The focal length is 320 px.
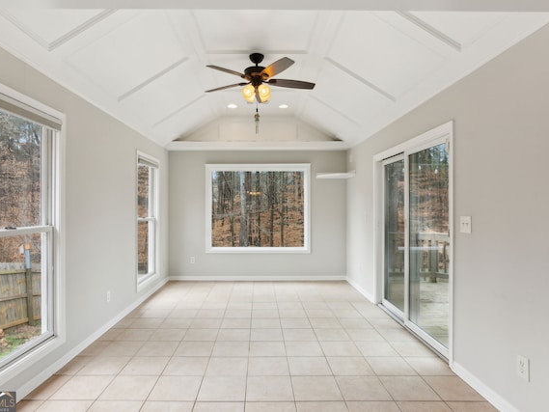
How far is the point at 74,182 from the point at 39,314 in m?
1.11

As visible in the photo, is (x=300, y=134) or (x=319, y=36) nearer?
(x=319, y=36)

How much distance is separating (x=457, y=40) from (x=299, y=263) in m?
4.29

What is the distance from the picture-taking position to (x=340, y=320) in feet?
12.6

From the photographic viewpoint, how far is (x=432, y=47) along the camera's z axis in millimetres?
2510

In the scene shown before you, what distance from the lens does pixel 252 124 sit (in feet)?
18.3

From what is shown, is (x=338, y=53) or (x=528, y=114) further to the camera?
(x=338, y=53)

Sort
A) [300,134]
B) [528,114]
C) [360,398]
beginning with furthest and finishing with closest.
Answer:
[300,134], [360,398], [528,114]

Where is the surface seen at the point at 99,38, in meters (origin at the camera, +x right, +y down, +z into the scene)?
(-1.36, -1.30, 2.43)

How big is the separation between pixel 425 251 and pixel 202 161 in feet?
13.1

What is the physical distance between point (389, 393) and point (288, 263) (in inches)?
141

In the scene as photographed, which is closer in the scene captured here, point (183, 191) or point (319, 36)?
point (319, 36)

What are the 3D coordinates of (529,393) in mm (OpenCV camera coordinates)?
(1488, 1096, 1925)

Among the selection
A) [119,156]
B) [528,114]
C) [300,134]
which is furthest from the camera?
[300,134]

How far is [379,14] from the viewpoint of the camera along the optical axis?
2.49 meters

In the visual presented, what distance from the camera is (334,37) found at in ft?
9.81

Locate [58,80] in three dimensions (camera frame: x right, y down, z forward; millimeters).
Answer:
(-1758, -1018, 2537)

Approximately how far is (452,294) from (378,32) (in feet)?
7.36

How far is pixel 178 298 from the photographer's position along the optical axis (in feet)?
15.3

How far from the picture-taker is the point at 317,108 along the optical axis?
4772mm

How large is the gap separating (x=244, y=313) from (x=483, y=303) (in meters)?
2.64

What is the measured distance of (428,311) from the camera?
3.25 m

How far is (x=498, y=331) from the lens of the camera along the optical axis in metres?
2.16
